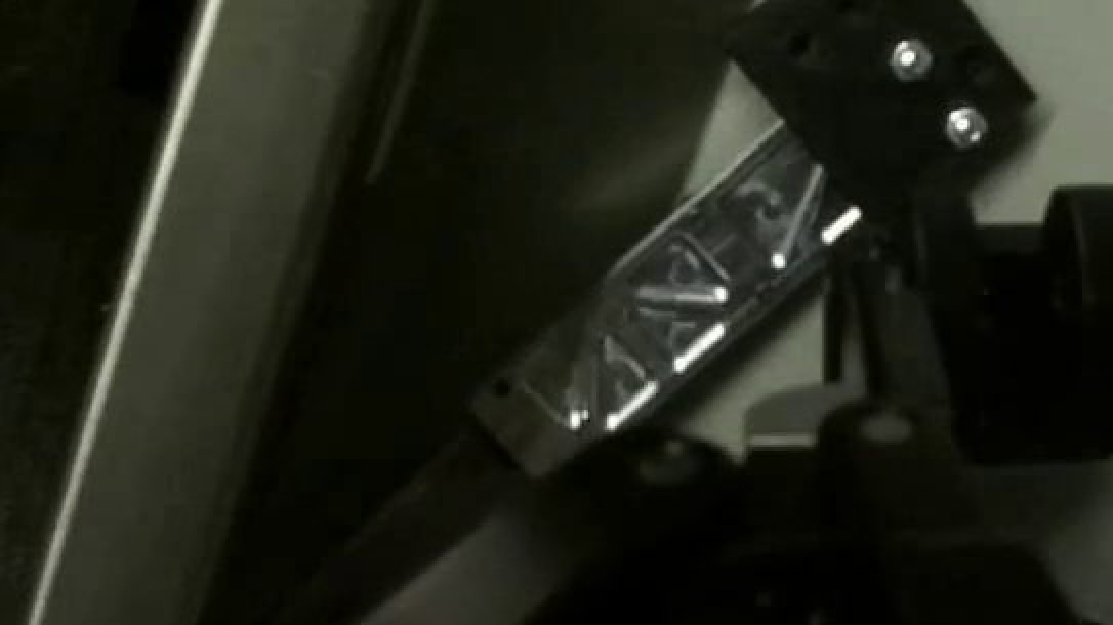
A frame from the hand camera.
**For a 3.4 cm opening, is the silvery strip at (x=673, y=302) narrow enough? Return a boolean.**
true

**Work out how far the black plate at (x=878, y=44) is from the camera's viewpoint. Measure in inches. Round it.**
Maybe 8 in.

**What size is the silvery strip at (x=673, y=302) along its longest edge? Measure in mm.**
I'd put the silvery strip at (x=673, y=302) at 63 mm.

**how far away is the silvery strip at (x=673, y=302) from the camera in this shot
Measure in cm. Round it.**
About 22 cm from the camera.

